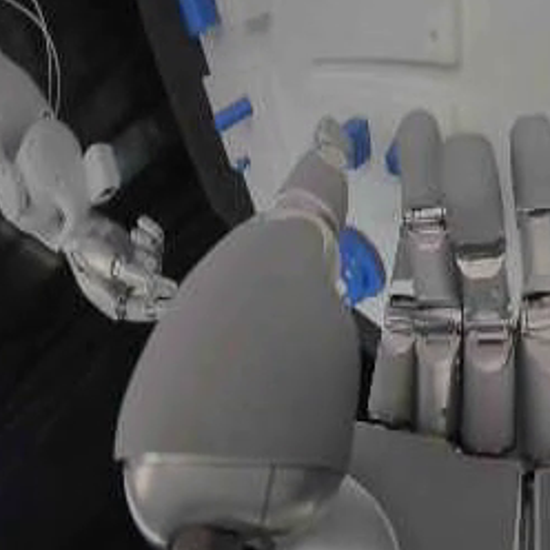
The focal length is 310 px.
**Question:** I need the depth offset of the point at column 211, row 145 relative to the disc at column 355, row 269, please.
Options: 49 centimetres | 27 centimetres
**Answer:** 27 centimetres

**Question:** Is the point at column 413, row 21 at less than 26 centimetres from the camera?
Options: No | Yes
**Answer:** Yes

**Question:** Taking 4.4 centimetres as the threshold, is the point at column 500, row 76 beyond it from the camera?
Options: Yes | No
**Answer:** Yes

